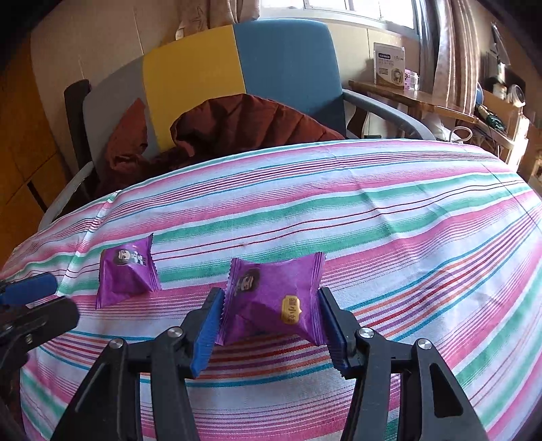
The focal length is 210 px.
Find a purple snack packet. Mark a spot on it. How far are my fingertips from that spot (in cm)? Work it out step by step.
Where the fingertips would meet: at (271, 294), depth ≈ 12.9 cm
Purple snack packet: at (268, 297), depth ≈ 9.6 cm
Ahead = object depth - fingertip depth = 9.6 - 12.9 = -3.3 cm
Right of the fingertips ≈ -0.2 cm
Down from the fingertips ≈ -0.8 cm
Distance = √(ahead² + right² + down²) = √((-3.3)² + (-0.2)² + (-0.8)²) = 3.4 cm
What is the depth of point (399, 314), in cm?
10.6
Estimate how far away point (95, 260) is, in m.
0.17
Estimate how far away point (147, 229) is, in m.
0.19
